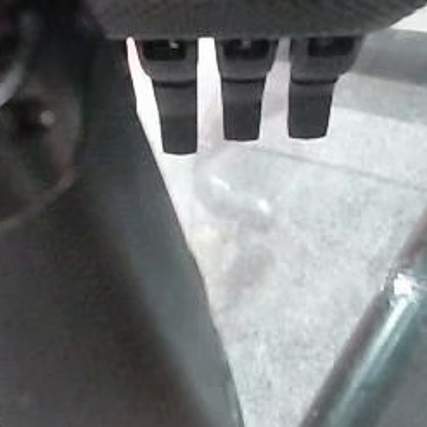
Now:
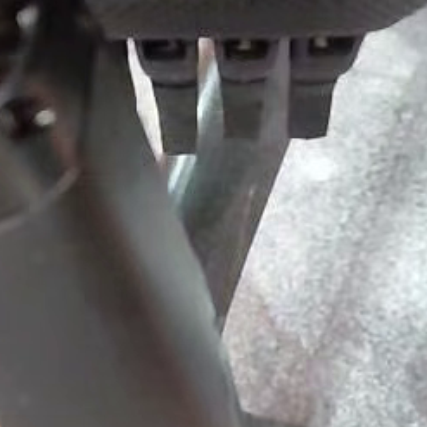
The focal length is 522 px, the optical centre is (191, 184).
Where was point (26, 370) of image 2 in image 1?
on the gripper
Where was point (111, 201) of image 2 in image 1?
on the gripper
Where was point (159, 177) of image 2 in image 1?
on the gripper
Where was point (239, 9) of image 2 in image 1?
on the gripper
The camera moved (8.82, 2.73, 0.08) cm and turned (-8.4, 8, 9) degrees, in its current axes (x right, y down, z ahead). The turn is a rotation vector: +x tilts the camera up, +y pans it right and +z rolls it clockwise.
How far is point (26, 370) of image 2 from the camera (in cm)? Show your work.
In image 1: it moves with the camera, so can't triangulate
Estimated depth ≈ 6.8 cm
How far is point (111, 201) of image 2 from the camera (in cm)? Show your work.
In image 1: it moves with the camera, so can't triangulate
Estimated depth ≈ 6.3 cm
